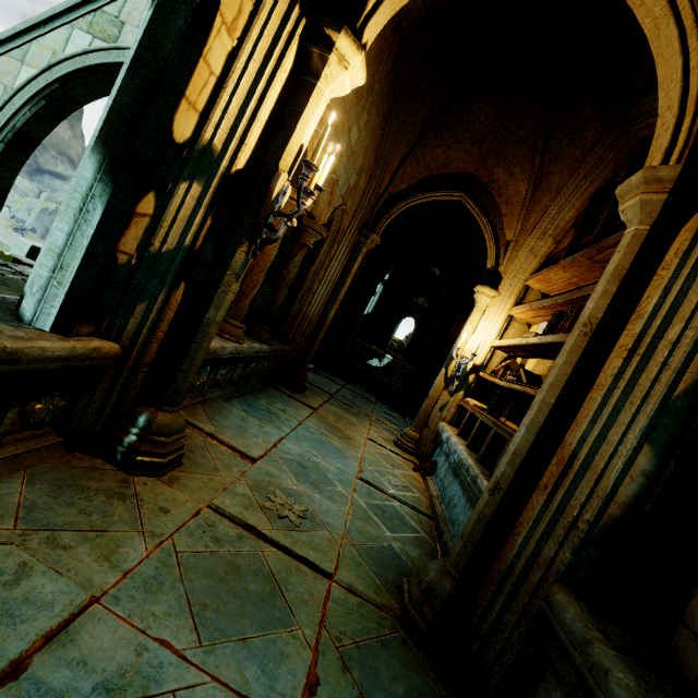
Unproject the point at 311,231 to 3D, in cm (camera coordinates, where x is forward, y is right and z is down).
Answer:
(486, -52, -163)

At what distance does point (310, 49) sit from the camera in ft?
7.50

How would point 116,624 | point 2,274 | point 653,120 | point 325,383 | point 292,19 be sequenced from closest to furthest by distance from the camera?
point 116,624 < point 292,19 < point 653,120 < point 2,274 < point 325,383

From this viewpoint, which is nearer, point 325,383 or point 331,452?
point 331,452

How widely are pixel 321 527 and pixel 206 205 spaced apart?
2494 mm

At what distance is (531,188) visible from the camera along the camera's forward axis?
564 cm

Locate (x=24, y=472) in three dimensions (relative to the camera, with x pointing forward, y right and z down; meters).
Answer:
(1.96, -1.82, 0.70)

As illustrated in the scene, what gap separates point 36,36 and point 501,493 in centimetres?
1115

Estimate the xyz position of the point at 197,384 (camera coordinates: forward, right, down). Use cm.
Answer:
(368, -159, 37)

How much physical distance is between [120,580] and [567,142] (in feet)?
22.3

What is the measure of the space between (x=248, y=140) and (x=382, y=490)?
3683 mm

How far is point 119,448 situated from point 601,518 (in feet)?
9.67

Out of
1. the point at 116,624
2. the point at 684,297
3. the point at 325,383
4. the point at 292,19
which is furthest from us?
the point at 325,383

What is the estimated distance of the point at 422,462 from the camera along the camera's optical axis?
5984mm

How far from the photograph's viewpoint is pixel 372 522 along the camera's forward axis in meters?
3.32

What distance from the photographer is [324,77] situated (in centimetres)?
236

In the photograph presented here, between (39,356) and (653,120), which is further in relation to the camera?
(653,120)

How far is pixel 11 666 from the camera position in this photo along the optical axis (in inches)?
46.2

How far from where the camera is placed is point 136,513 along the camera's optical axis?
207 centimetres

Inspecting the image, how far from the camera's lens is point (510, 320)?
5.75 meters

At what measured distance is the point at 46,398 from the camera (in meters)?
2.01

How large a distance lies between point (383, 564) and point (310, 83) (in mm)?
3538

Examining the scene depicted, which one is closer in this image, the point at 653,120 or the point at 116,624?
the point at 116,624
